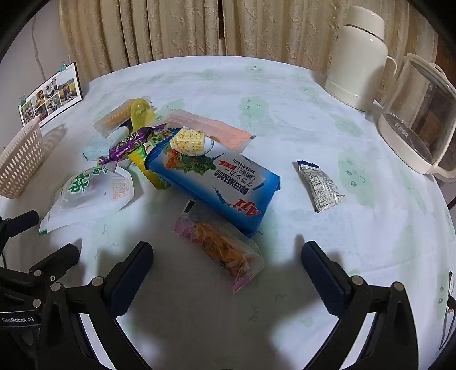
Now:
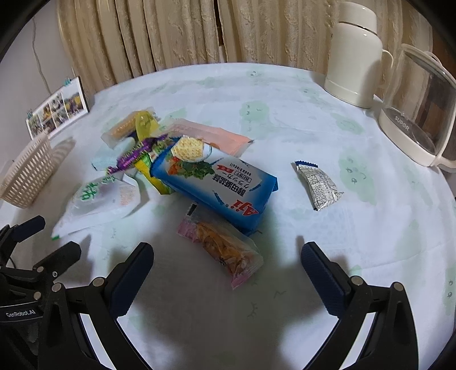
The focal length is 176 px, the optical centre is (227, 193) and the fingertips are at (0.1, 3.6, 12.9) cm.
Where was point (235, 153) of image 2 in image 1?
[237, 148]
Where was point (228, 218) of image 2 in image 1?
[229, 217]
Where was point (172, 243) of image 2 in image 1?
[167, 242]
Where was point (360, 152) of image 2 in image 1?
[359, 154]
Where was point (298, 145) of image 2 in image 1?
[298, 144]
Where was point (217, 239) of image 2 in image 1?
[218, 240]
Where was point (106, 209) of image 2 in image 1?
[97, 202]
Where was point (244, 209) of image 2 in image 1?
[247, 208]
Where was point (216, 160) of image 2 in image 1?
[218, 154]
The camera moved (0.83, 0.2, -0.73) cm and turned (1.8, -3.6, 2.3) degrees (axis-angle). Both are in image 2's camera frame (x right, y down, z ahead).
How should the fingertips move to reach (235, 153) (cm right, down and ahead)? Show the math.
Same point in image 1: (237, 148)
Lens distortion: small
With the camera's turn undone = (237, 148) rotated by (-1.8, 3.6, -2.3) degrees = (246, 153)
Shift in x = 246 − 235 = 11 px
Pixels from centre = 246 − 227 = 19 px
Depth = (focal length × move right − pixels from centre × move ahead) / shift = (176 × 0.83 − 19 × (-0.73)) / 11 = (146.08 − (-13.87)) / 11 = 159.95 / 11 = 14.5 cm
Right of the camera = (x − centre x) × depth / focal length = (235 − 227) × 14.5 / 176 = 0.7 cm
Down from the camera = (y − centre y) × depth / focal length = (153 − 193) × 14.5 / 176 = -3.3 cm
Offset = (right, down, depth) − fingertips = (0.7, -3.3, 14.5) − (0.1, 3.6, 12.9) = (0.6, -6.9, 1.6) cm
Between the fingers? no
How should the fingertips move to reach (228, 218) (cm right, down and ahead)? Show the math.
Same point in image 1: (229, 217)
Lens distortion: small
With the camera's turn undone = (229, 217) rotated by (-1.8, 3.6, -2.3) degrees = (241, 222)
Shift in x = 241 − 228 = 13 px
Pixels from centre = 241 − 227 = 14 px
Depth = (focal length × move right − pixels from centre × move ahead) / shift = (176 × 0.83 − 14 × (-0.73)) / 13 = (146.08 − (-10.22)) / 13 = 156.3 / 13 = 12.0 cm
Right of the camera = (x − centre x) × depth / focal length = (228 − 227) × 12.0 / 176 = 0.1 cm
Down from the camera = (y − centre y) × depth / focal length = (218 − 193) × 12.0 / 176 = 1.7 cm
Offset = (right, down, depth) − fingertips = (0.1, 1.7, 12.0) − (0.1, 3.6, 12.9) = (0.0, -1.9, -0.9) cm
Between the fingers? no
